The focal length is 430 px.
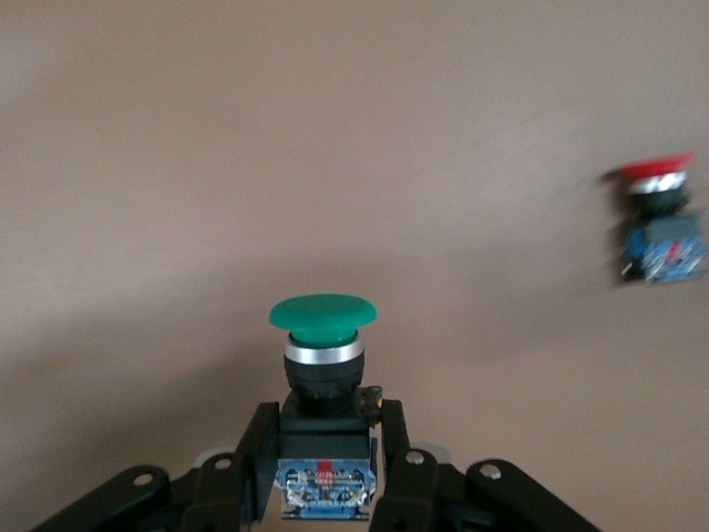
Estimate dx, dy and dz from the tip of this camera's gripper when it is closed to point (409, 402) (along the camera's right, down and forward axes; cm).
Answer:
(4.9, 3.8, 14.7)

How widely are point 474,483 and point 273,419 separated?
71mm

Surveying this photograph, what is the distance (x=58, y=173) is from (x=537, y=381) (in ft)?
1.24

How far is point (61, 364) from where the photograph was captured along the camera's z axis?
31.9cm

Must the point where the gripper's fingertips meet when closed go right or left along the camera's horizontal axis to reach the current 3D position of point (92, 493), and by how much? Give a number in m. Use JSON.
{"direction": "left", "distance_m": 0.053}

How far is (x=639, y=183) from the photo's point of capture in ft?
0.89

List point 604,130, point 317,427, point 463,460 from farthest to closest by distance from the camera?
point 463,460, point 604,130, point 317,427

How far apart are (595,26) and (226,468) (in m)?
0.34

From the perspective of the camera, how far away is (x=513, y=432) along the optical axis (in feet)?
1.01

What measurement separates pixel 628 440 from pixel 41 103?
19.14 inches

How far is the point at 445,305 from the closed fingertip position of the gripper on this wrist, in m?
0.16

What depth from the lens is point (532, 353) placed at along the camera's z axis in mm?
303

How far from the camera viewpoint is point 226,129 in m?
0.30

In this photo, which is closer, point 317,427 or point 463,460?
point 317,427

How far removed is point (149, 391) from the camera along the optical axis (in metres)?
0.32

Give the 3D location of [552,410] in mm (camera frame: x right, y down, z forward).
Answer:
(140, 103, 306)

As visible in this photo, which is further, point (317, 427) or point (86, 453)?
point (86, 453)

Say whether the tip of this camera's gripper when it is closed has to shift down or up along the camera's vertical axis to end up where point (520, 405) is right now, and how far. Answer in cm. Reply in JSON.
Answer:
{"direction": "down", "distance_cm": 3.9}

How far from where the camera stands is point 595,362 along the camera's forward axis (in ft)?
0.99

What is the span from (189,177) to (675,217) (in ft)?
1.06

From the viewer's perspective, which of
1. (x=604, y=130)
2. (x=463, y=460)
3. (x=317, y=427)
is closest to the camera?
(x=317, y=427)

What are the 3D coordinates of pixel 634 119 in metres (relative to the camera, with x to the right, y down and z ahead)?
(0.187, -0.100, 0.287)

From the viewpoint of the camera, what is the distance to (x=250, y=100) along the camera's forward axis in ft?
0.98

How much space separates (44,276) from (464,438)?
1.086 feet

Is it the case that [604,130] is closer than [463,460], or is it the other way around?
[604,130]

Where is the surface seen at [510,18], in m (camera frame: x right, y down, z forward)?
(0.103, -0.168, 0.285)

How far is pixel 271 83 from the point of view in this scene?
0.30 meters
